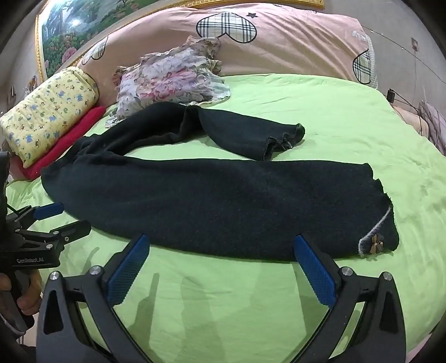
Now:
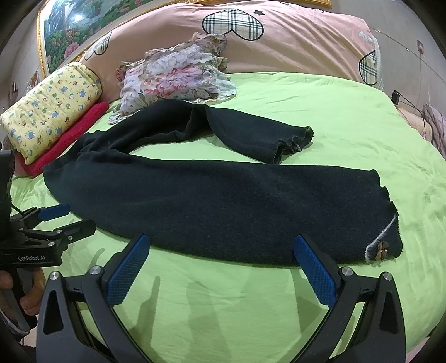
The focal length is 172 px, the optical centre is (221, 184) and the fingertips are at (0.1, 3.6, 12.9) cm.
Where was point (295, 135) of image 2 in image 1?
[286, 132]
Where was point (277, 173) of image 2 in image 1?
[266, 169]
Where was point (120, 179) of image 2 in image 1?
[115, 180]
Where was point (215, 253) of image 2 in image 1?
[202, 248]
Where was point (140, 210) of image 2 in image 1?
[132, 209]
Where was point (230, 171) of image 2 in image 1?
[219, 168]
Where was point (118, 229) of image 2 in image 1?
[111, 227]
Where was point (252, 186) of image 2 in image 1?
[240, 182]
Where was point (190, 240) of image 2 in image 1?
[177, 236]
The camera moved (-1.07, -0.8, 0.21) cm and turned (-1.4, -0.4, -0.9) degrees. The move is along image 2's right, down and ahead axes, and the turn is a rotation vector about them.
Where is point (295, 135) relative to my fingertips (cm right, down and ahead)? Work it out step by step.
In image 1: (286, 132)
Lens distortion: small
Corrected for the turn = (286, 132) rotated by (1.4, 0.4, 0.9) degrees = (289, 128)
Shift in y = 128 - 135 = -7 px, too small to triangulate
Estimated depth ≈ 22.1 cm
Right of the camera ≈ 10.6 cm
Down from the camera ≈ -6.9 cm
From the fingertips = (right, down, depth) - fingertips = (10.6, -6.9, 22.1) - (0.1, 3.6, 12.9) = (10.5, -10.5, 9.2) cm
If I closed now, would that point be between the fingertips? no
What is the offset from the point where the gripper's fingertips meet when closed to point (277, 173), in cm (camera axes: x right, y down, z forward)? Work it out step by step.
In image 1: (266, 169)
Lens distortion: small
Corrected for the turn = (266, 169) rotated by (1.4, 0.4, 0.9) degrees = (268, 165)
Shift in x = 268 - 277 = -9 px, too small to triangulate
Estimated depth ≈ 17.8 cm
Right of the camera ≈ 6.1 cm
Down from the camera ≈ -1.2 cm
From the fingertips = (right, down, depth) - fingertips = (6.1, -1.2, 17.8) - (0.1, 3.6, 12.9) = (6.0, -4.8, 4.9) cm
If I closed now, would that point be between the fingertips? no
